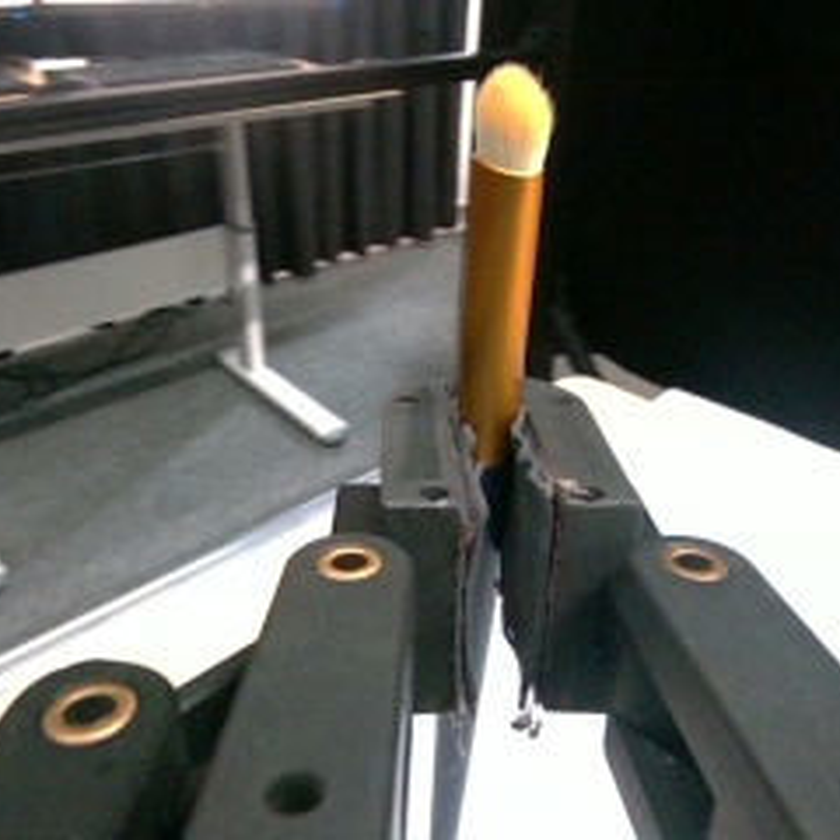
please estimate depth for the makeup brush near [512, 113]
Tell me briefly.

Seen from the camera, the makeup brush near [512, 113] lies at a depth of 3.0 in.

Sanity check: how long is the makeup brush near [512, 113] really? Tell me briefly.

The longest side of the makeup brush near [512, 113] is approximately 1.8 in.

